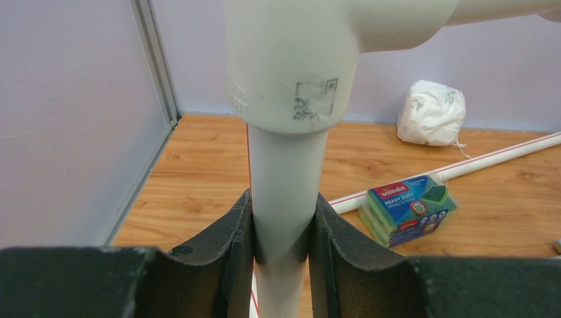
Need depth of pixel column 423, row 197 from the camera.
The camera is 427 mm from pixel column 423, row 197.
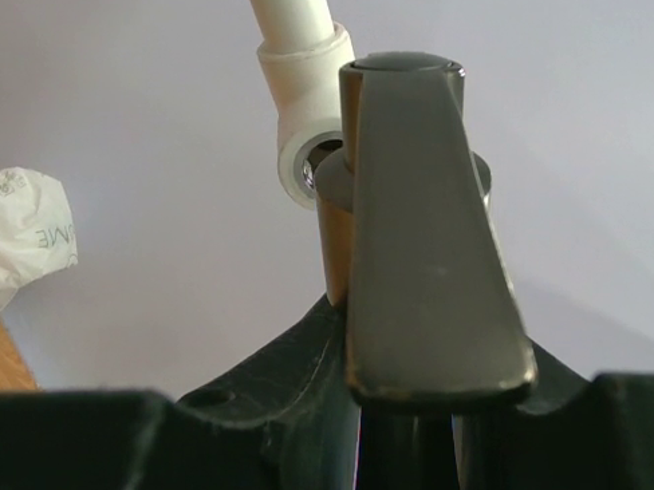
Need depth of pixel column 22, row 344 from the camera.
The camera is 684 mm from pixel column 22, row 344.
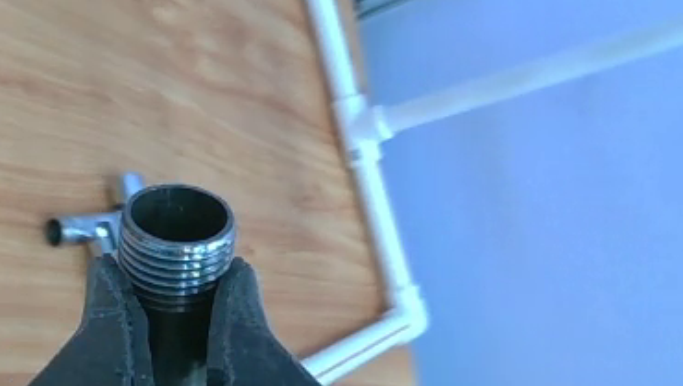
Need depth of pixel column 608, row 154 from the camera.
The camera is 837 mm from pixel column 608, row 154.
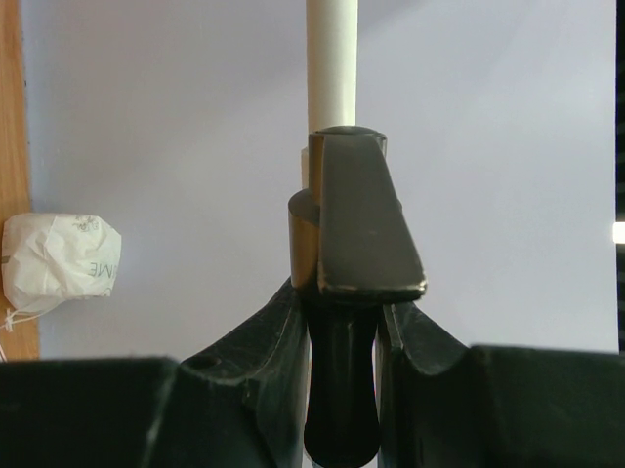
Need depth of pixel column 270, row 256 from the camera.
The camera is 661 mm from pixel column 270, row 256.
